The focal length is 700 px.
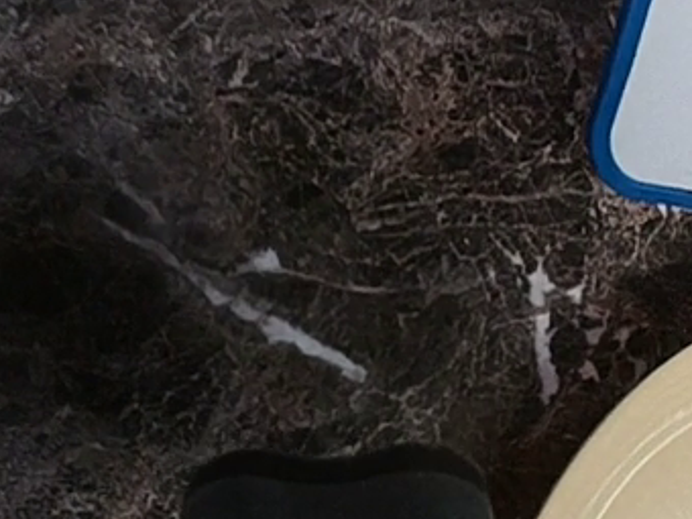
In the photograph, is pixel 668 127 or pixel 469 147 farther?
pixel 469 147

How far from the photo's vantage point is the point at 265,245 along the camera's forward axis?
19.2 cm

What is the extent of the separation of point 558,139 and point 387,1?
6.8 centimetres

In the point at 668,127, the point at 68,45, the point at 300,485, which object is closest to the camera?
the point at 300,485

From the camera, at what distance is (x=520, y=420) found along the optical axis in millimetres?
193

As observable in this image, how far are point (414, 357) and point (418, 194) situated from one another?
0.046 metres

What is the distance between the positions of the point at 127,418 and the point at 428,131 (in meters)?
0.118

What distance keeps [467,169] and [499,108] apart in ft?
0.075

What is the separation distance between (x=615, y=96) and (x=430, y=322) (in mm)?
80

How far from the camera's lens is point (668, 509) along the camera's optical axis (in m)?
0.188

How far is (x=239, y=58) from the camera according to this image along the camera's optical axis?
0.652 feet

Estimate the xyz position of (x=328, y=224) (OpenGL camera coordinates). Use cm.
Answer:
(-0.5, 1.0, -19.5)

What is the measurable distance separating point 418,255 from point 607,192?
2.55 inches

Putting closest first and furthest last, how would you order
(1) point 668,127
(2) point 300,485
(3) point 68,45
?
(2) point 300,485 → (1) point 668,127 → (3) point 68,45

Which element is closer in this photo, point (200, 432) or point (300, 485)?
point (300, 485)

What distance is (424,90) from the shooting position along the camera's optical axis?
0.669 ft

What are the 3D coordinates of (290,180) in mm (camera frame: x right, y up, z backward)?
(-16, 22, -195)

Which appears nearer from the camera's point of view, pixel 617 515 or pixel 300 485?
pixel 300 485

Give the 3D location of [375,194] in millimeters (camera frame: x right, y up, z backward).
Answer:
(8, 18, -198)

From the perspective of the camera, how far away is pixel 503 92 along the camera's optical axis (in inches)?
8.14

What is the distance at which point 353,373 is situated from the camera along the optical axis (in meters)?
0.190

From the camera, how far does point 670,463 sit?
0.188m

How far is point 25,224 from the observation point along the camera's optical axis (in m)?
0.185
